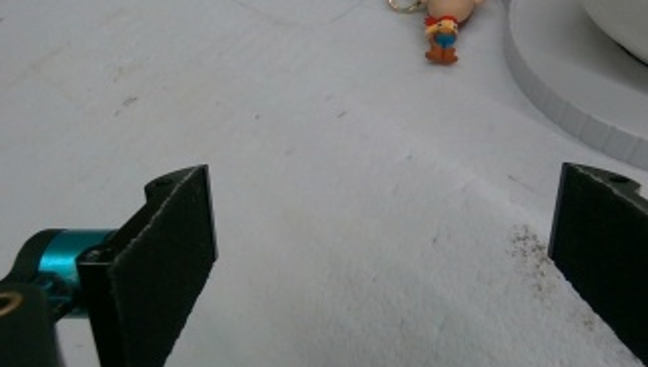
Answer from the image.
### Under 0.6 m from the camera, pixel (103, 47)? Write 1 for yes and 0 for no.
1

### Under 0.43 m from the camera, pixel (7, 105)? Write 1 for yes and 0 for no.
1

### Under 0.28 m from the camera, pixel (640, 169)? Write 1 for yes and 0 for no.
1

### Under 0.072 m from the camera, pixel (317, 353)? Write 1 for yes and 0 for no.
0

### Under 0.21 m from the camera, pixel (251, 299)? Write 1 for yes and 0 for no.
1

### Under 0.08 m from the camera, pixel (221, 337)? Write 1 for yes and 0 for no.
0

